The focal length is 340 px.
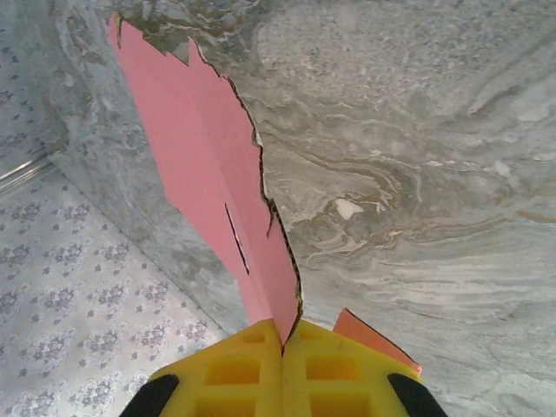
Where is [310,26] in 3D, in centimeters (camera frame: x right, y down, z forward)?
(1.7, -9.6, 17.8)

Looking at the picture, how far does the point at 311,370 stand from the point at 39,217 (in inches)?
30.17

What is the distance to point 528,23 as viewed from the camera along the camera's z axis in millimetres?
127

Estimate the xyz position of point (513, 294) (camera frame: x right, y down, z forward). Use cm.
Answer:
(14.6, 5.3, 20.9)

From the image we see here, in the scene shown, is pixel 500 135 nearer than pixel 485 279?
Yes

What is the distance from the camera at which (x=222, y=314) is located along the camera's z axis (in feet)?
2.056

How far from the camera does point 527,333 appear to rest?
221mm

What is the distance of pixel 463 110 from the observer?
15.9cm

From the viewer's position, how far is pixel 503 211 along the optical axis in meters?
0.179

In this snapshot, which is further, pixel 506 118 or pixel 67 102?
pixel 67 102

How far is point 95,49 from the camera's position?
314mm

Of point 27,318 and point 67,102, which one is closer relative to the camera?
point 67,102

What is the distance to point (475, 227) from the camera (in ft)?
0.640

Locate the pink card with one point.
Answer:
(201, 191)

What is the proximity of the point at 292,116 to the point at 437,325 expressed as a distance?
0.201 meters

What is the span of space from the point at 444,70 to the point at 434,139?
3.6 cm

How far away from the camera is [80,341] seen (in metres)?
0.621

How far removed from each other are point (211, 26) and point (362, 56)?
105 millimetres
